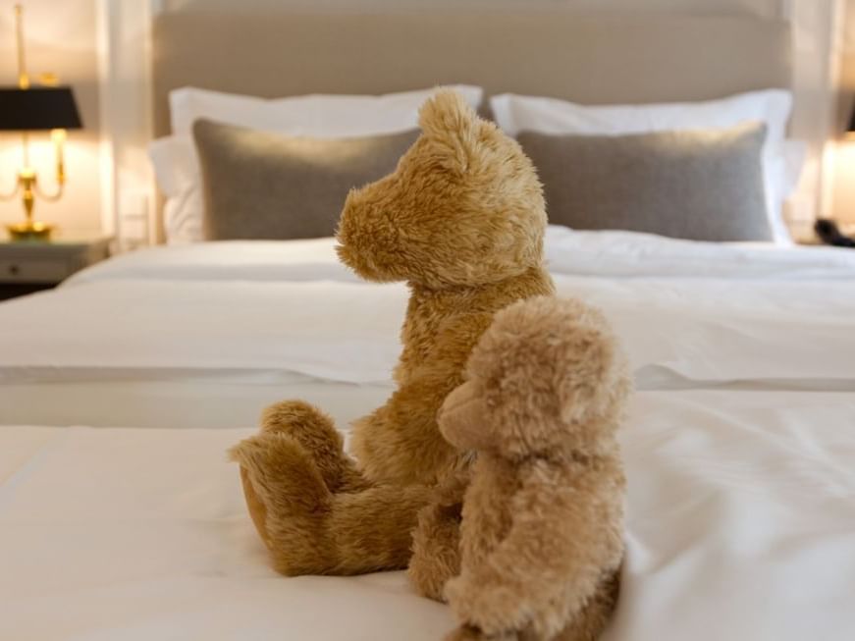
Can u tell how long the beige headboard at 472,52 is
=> around 1.58 meters
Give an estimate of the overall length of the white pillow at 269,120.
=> around 0.79 meters
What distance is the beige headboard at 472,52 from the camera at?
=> around 3.68 meters
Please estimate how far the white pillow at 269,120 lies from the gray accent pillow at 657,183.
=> around 0.91 meters
